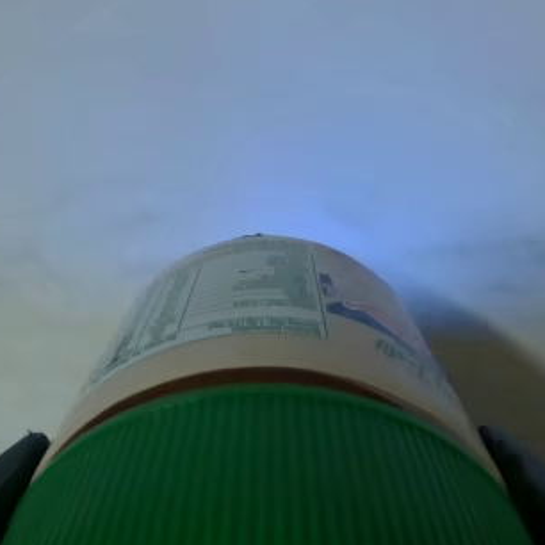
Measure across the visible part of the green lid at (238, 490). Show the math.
Physical span: about 5.8 cm
Edges: (29, 490), (503, 490)
Apparent span = 503 - 29 = 474 px
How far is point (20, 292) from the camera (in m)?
0.252
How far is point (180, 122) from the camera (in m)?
0.173
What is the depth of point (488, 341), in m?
0.190
